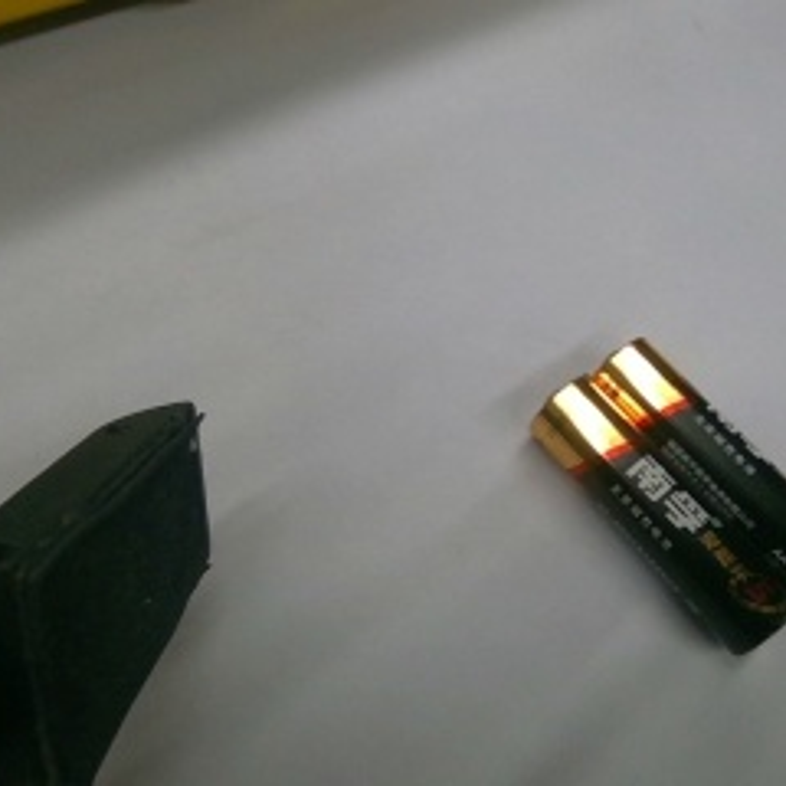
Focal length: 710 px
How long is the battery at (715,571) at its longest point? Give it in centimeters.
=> 4.9 cm
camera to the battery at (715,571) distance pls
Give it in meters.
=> 0.110 m
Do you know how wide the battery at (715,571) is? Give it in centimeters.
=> 1.3 cm
